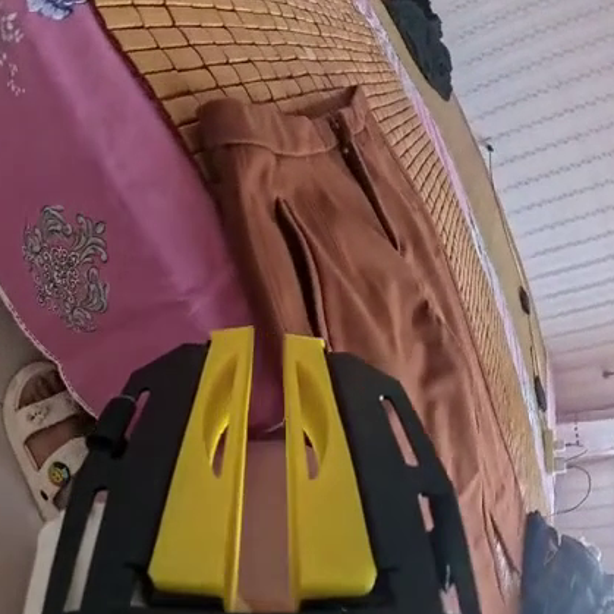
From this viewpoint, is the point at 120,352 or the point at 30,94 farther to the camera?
the point at 120,352

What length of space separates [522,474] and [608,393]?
1.72 meters

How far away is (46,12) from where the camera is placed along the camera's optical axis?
21.9 centimetres

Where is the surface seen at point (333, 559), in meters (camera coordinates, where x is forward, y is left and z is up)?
(0.062, -0.005, -0.043)

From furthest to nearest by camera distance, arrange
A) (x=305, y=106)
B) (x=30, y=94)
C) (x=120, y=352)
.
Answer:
(x=305, y=106) → (x=120, y=352) → (x=30, y=94)

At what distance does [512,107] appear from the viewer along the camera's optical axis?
1.72 meters

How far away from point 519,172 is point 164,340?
6.799ft

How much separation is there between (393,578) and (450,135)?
1.45 m

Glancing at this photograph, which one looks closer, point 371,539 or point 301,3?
point 371,539

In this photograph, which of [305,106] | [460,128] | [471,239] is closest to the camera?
[305,106]

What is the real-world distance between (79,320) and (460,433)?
466mm

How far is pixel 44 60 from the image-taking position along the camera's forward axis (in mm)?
228

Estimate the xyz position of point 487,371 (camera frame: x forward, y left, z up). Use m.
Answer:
(0.837, -0.391, -0.135)

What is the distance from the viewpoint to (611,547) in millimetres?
1595

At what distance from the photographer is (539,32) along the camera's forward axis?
1482 millimetres

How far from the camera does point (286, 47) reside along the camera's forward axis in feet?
1.47

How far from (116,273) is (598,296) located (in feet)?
7.91

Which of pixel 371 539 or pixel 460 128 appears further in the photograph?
pixel 460 128

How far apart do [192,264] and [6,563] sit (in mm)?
568

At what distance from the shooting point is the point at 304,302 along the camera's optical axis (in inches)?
12.49

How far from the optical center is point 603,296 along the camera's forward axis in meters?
1.94

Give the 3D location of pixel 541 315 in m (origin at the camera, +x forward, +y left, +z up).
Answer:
(2.163, -1.350, -0.036)

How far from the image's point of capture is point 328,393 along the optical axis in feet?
0.32
